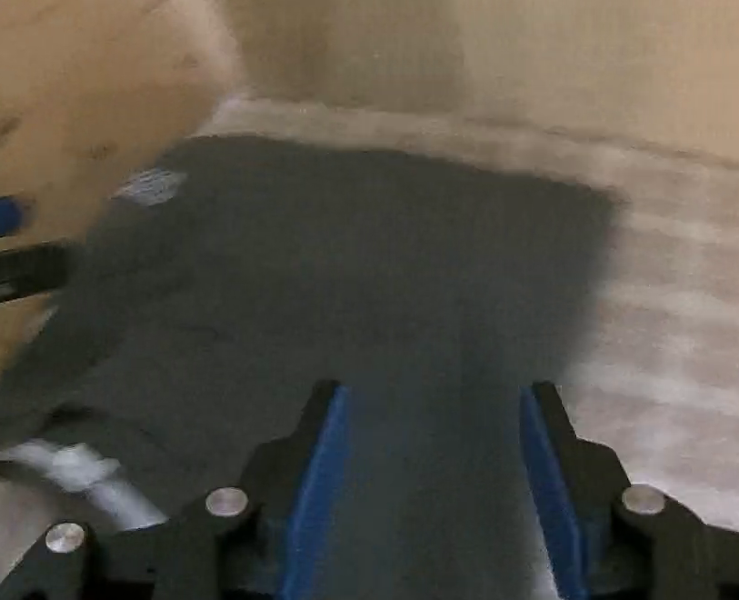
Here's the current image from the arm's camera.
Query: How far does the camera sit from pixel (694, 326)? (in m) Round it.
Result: About 0.19 meters
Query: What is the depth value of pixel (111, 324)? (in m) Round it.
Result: About 0.24 meters
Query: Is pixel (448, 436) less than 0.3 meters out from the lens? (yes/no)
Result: Yes
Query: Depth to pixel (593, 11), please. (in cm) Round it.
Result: About 21 centimeters
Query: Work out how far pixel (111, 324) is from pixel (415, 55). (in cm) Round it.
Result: About 21 centimeters
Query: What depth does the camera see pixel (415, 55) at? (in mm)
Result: About 286 millimeters
